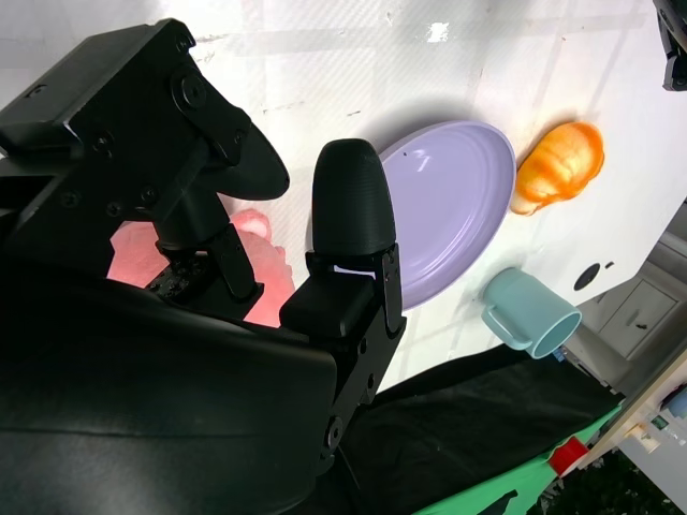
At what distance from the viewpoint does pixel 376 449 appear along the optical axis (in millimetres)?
871

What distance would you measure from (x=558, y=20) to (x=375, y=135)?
177 millimetres

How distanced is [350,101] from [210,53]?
0.094 metres

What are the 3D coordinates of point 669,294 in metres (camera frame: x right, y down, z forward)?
(1.353, 0.142, 1.753)

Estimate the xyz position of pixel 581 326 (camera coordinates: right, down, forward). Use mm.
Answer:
(1181, 333, 2115)

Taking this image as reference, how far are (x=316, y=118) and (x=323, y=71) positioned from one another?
29mm

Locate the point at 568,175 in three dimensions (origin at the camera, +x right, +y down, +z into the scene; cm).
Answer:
(21.1, -8.1, 40.1)

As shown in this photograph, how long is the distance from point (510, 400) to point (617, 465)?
423.0 cm

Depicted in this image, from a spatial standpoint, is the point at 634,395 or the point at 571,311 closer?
the point at 571,311

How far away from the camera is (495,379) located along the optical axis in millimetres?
1022

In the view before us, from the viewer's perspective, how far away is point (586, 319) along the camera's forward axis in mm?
2089

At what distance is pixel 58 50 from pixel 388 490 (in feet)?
2.830

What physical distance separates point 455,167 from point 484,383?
0.781 m

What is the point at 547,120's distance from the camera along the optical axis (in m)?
0.396

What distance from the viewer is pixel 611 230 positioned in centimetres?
63.9

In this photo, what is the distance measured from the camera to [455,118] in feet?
1.089

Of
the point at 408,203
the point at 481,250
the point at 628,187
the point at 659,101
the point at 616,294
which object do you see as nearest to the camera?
the point at 408,203

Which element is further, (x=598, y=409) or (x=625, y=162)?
(x=598, y=409)

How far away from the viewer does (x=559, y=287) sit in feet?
2.193

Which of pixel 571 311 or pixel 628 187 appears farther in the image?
pixel 628 187

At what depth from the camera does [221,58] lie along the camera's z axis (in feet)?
0.720

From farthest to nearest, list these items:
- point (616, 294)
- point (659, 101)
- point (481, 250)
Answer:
point (616, 294), point (659, 101), point (481, 250)

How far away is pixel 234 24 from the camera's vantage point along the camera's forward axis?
0.699 ft
